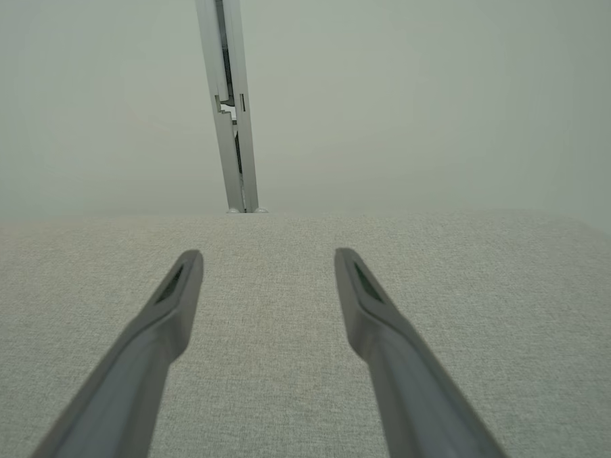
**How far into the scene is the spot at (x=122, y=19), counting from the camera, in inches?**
24.1 in

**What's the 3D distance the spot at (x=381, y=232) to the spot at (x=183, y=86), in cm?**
52.2 cm

